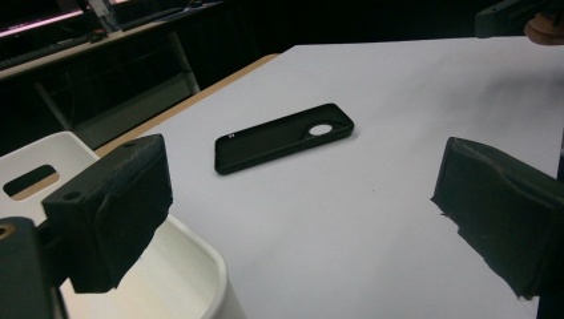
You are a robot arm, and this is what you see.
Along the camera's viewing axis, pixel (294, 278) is 20.1 centimetres out.
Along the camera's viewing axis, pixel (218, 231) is 25.5 centimetres out.
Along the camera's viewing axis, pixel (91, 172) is 7.1 centimetres out.
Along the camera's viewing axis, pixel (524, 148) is 25.5 centimetres out.
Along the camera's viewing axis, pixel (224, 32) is 243.3 centimetres out.
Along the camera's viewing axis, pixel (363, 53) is 56.4 centimetres out.
